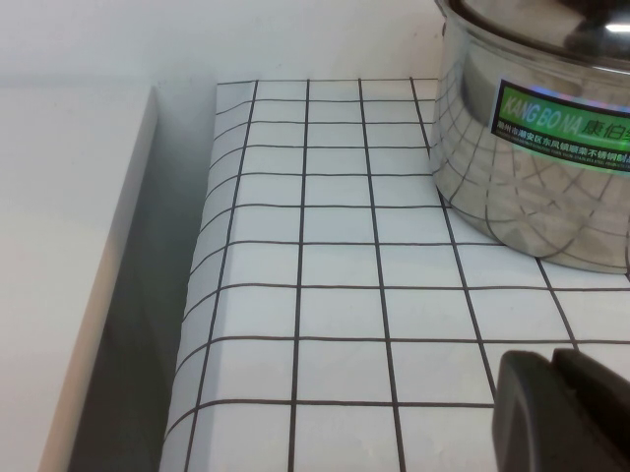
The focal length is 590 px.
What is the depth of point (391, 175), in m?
0.399
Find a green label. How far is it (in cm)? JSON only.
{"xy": [561, 128], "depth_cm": 30.0}
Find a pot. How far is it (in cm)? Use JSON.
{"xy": [540, 147], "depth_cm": 31.2}
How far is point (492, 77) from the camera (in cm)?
32.0
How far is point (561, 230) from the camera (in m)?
0.333
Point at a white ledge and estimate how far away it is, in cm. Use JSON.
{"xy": [68, 256], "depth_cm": 34.5}
